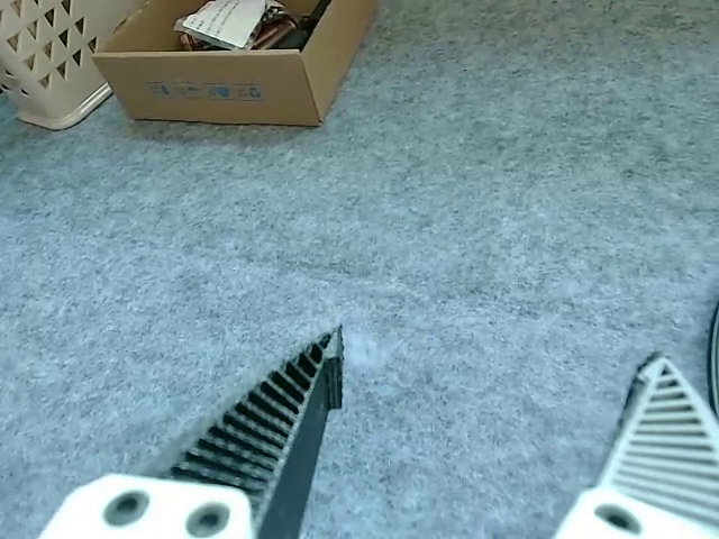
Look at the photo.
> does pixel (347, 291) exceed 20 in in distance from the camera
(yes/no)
no
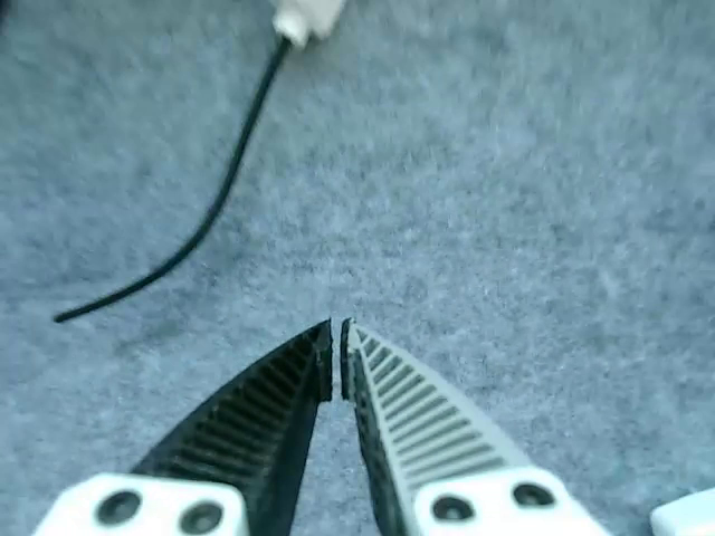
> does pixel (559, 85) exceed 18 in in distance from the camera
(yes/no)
no
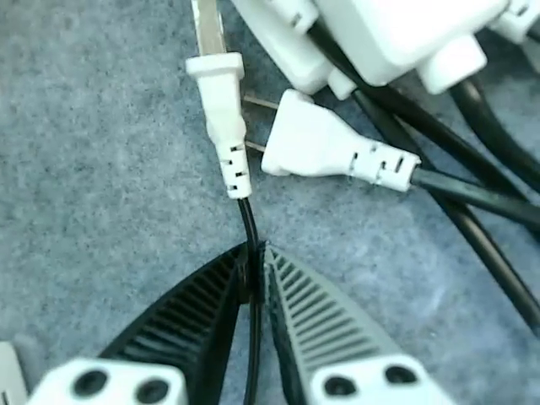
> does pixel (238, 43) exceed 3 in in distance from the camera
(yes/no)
yes
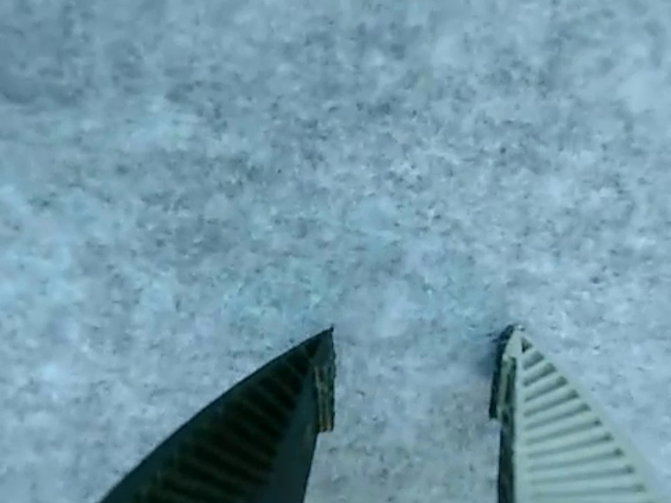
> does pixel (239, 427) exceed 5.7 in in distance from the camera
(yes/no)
no
